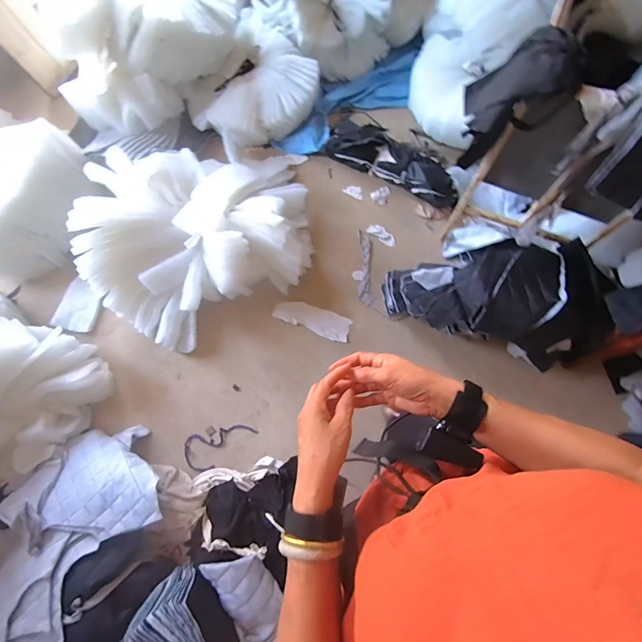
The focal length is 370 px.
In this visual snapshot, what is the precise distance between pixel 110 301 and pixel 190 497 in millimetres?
725

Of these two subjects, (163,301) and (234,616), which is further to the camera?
(163,301)

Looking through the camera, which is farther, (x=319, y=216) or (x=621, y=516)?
(x=319, y=216)

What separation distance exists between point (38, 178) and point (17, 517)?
1.08 m

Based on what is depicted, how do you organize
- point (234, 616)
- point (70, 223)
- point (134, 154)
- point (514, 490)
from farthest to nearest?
point (134, 154) → point (70, 223) → point (234, 616) → point (514, 490)

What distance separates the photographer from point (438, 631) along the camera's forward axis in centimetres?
20.8

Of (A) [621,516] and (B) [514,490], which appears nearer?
(A) [621,516]

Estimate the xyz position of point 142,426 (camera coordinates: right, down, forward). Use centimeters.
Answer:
(-64.1, 38.0, 132.0)

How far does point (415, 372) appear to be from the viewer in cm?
44.8

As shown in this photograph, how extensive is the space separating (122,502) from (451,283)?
3.981ft

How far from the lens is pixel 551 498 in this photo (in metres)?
0.27

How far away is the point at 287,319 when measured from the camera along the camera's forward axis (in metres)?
1.41

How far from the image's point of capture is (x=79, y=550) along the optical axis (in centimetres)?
104.1

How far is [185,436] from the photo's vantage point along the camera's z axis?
1306 mm

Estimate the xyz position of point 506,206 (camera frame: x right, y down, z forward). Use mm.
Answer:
(745, -458, 1473)

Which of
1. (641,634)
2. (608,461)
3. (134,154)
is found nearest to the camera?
(641,634)

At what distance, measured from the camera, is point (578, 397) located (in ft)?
4.15

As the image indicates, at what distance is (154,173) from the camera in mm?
1245

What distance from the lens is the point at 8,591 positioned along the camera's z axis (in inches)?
39.84

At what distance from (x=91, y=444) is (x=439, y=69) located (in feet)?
6.27

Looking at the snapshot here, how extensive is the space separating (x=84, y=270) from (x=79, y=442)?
1.858ft

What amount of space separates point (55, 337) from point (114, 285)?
0.25 m

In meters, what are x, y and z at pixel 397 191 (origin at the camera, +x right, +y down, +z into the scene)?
(0.323, -0.544, 1.550)
